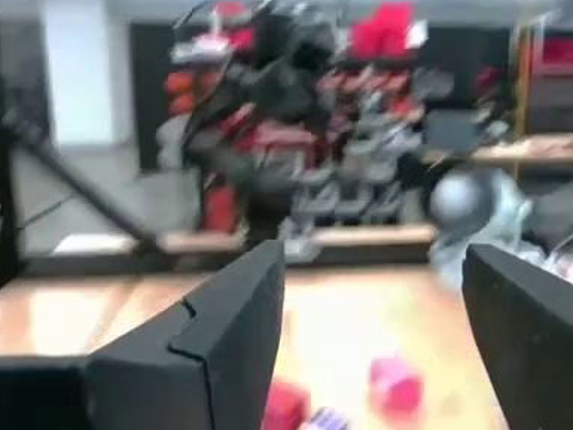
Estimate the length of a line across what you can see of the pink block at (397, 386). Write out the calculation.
True span ≈ 4.6 cm
Edge pixels: (371, 386), (421, 386)
Span in pixels = 421 - 371 = 50 px
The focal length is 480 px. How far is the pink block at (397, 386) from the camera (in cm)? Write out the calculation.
Distance = focal length · true span / span in pixels = 480 · 4.6 / 50 = 44.2 cm
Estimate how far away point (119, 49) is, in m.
4.199
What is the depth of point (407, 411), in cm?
41.8
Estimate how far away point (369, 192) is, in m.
2.441
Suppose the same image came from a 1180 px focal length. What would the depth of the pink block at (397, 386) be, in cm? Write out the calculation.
Distance = focal length · true span / span in pixels = 1180 · 4.6 / 50 = 108.6 cm
